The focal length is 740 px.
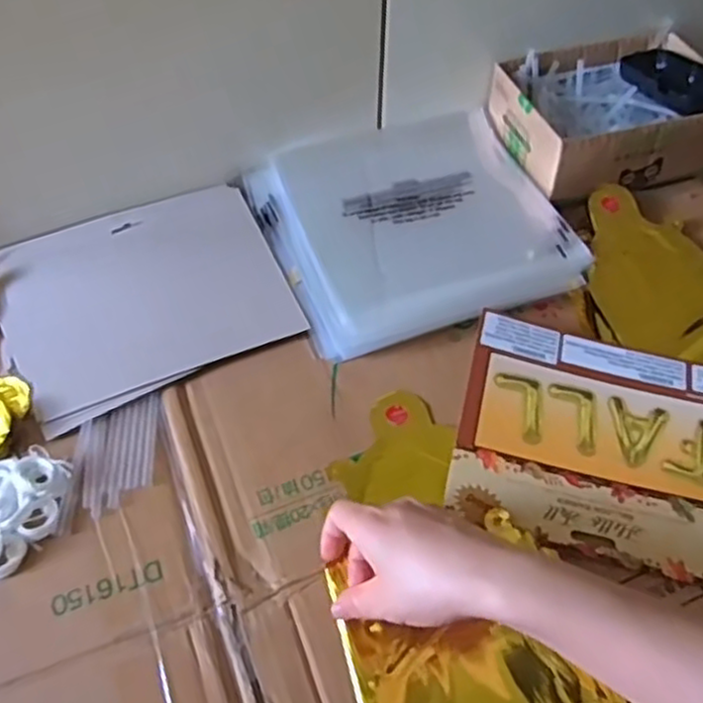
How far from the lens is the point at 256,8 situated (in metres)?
0.666

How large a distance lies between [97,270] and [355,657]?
13.90 inches

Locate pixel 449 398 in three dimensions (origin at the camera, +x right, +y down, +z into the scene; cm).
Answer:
(6.9, 3.3, 52.2)

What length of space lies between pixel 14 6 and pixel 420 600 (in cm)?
56.2

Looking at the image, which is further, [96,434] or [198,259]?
[198,259]

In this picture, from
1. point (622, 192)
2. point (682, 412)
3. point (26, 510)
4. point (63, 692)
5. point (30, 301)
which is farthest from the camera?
point (622, 192)

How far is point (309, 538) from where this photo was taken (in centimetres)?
46.9

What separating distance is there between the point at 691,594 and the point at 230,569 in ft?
0.939

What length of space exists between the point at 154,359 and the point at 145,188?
0.769ft

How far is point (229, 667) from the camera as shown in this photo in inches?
16.84

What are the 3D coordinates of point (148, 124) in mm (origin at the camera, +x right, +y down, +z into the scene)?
(-189, -211, 692)

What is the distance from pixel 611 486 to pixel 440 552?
0.174 metres

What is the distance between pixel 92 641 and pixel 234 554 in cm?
9.1

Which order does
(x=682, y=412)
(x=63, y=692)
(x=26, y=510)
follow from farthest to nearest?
1. (x=682, y=412)
2. (x=26, y=510)
3. (x=63, y=692)

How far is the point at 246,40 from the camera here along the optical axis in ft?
2.227

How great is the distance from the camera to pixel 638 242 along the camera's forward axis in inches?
24.38

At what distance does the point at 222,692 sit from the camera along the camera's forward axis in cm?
42.1

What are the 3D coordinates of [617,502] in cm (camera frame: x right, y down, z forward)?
(17.5, 9.9, 48.1)

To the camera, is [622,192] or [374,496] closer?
[374,496]

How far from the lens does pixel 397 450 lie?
502mm

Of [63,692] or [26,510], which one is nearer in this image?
[63,692]

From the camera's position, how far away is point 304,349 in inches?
21.71

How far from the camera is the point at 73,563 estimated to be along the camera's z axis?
462mm
